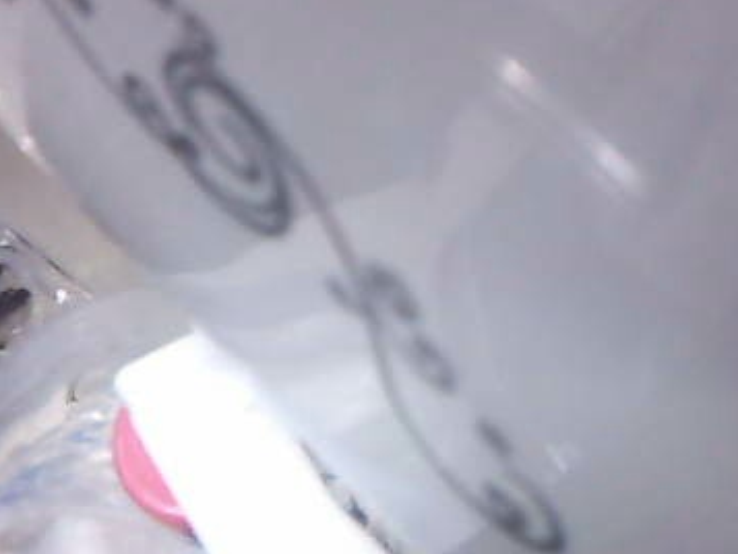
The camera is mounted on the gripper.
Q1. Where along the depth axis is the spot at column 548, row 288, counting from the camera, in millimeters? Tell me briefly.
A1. Around 45 mm.

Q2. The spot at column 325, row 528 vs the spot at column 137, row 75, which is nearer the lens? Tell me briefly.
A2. Pretty sure it's the spot at column 137, row 75.

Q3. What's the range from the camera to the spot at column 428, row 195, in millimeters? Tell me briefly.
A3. The spot at column 428, row 195 sits about 47 mm away.

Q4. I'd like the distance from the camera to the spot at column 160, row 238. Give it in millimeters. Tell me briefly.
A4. Somewhere near 88 mm.

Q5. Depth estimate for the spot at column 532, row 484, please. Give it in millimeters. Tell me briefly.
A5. That's 60 mm.

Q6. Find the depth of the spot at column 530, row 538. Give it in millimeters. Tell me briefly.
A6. About 65 mm.

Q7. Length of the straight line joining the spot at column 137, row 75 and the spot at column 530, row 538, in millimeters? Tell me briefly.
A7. approx 42 mm

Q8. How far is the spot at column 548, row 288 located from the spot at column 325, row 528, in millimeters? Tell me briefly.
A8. My estimate is 58 mm.

